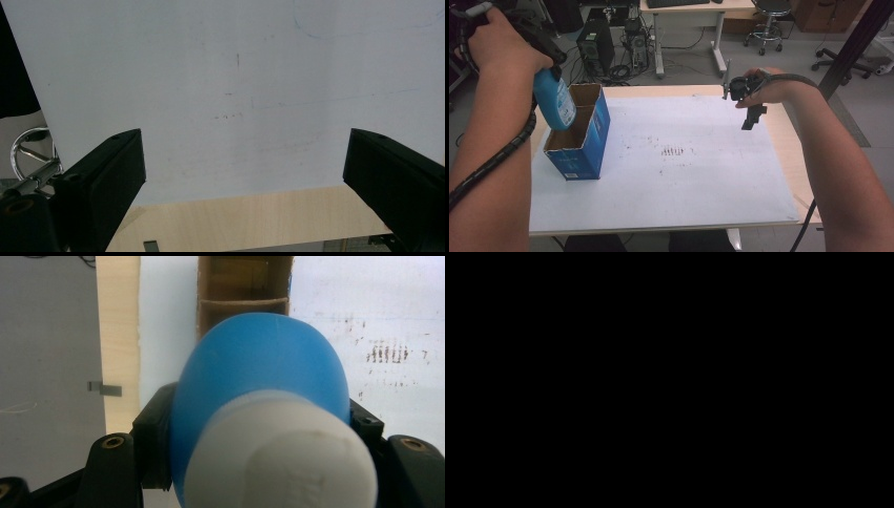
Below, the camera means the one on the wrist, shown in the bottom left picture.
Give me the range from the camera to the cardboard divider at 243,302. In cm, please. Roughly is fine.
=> 25 cm
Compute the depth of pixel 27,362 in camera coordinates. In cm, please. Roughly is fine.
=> 113 cm
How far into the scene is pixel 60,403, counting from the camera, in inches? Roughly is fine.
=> 45 in
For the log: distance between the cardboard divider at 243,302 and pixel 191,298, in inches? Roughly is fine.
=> 7 in
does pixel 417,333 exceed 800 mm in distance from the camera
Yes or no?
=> No
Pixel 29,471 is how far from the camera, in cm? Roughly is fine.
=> 123 cm
